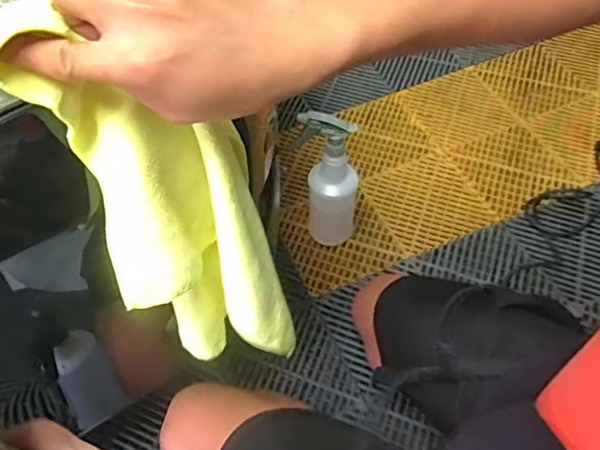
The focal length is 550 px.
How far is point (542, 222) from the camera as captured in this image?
1082 millimetres

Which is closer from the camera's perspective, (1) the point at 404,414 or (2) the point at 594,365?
(2) the point at 594,365

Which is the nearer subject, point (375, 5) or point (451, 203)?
point (375, 5)

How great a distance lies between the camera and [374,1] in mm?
311

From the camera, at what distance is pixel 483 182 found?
1.142 meters

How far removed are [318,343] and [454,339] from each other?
316mm

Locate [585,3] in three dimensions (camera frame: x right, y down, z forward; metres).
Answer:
(0.168, -0.133, 0.337)

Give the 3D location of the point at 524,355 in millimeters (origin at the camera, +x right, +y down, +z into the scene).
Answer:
(244, 143, 642)

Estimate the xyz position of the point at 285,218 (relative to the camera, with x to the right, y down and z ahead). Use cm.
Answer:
(-3.2, -1.4, 108.7)

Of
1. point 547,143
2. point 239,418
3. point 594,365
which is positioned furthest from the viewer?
point 547,143

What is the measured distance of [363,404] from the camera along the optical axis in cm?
89.2

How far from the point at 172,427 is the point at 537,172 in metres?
0.880

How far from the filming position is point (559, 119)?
1.240 meters

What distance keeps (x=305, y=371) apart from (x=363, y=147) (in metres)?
0.509

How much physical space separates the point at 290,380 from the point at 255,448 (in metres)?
0.298

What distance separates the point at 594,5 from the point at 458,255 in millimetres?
736

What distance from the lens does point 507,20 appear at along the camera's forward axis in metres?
0.338

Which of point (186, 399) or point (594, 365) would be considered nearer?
point (594, 365)

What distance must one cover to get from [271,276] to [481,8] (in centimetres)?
25.9

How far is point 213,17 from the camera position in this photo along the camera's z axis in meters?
0.291

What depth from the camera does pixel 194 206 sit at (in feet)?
1.361

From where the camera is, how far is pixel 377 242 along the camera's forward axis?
1058 mm

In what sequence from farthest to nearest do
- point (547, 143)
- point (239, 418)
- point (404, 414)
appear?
point (547, 143), point (404, 414), point (239, 418)
